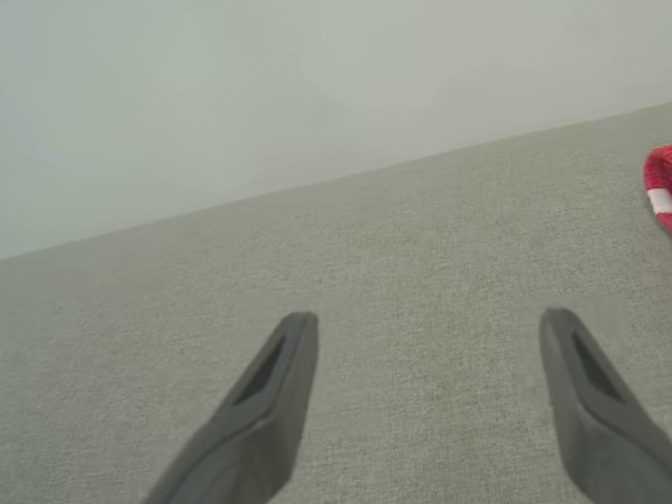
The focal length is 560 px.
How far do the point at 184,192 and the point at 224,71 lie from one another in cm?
16.7

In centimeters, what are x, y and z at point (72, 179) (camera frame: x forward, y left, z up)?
(77.9, 32.1, 8.7)

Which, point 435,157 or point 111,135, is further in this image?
point 111,135

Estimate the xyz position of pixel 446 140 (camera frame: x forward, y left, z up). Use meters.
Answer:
(0.661, -0.132, 0.131)

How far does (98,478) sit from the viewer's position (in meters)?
0.270

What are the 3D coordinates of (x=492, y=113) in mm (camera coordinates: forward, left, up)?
(634, -179, 159)

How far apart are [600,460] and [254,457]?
1.99 inches

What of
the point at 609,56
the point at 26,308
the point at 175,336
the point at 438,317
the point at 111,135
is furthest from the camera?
the point at 111,135

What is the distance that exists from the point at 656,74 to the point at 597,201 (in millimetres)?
366

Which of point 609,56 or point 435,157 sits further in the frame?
point 609,56

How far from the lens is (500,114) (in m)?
0.632

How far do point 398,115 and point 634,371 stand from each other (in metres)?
0.493

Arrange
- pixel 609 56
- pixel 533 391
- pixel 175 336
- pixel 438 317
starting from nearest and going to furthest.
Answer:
pixel 533 391
pixel 438 317
pixel 175 336
pixel 609 56

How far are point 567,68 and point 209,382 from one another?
1.675 feet

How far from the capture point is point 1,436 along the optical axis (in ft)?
1.050

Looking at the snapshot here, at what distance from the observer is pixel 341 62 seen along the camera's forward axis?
2.098 feet

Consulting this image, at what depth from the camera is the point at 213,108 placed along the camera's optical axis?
2.277 feet

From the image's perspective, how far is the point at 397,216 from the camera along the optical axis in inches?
14.90

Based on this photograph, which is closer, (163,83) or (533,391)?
(533,391)

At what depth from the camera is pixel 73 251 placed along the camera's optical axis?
1.701 feet

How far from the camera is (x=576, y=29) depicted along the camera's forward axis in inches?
22.56

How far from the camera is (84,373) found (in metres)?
0.340

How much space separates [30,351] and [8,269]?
0.587 feet
